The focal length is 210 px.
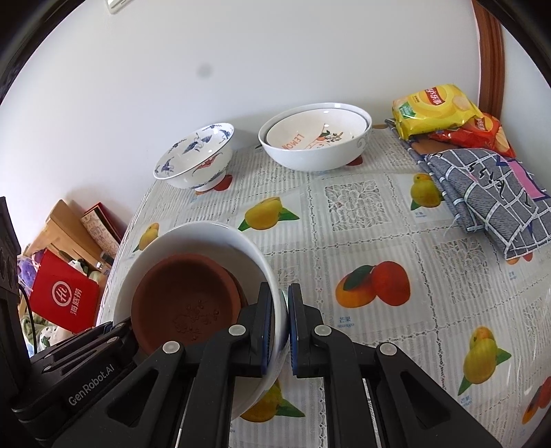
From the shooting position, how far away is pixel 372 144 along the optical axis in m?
0.354

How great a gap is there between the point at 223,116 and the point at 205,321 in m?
0.441

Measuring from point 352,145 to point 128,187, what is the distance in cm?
64.1

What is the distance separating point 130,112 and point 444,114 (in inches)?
26.75

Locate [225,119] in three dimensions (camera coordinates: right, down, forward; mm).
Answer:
(-123, -261, 416)

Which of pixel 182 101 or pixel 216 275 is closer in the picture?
pixel 216 275

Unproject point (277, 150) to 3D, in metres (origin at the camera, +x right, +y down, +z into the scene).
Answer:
(-0.004, -0.122, 0.291)

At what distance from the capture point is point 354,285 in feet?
0.706

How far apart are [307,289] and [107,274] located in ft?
2.372

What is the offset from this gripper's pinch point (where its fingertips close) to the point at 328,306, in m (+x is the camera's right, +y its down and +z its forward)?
(0.050, 0.038, 0.081)

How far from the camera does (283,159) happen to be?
302 mm

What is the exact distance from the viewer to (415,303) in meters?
0.181

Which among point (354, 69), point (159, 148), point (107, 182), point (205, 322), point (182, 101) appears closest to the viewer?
point (205, 322)

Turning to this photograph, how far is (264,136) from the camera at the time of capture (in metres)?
0.347

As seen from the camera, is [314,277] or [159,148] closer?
[314,277]

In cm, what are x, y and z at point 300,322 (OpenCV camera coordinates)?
(0.9, 3.6, 8.4)

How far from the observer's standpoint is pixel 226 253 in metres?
0.131

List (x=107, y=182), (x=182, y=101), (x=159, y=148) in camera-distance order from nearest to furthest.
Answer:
(x=182, y=101)
(x=159, y=148)
(x=107, y=182)

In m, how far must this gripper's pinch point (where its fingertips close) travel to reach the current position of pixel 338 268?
0.121

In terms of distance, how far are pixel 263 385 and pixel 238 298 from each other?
48 mm

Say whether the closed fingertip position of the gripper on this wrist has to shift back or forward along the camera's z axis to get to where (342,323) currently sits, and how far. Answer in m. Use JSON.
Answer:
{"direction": "forward", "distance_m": 0.066}

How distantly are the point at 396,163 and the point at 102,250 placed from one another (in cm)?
102.1

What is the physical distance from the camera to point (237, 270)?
130mm

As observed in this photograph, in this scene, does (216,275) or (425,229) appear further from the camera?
(425,229)

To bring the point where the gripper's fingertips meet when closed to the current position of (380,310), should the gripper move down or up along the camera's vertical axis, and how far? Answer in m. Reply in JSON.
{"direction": "down", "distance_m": 0.040}

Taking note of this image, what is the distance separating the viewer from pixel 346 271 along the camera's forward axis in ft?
0.746

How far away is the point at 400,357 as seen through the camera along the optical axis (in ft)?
0.190
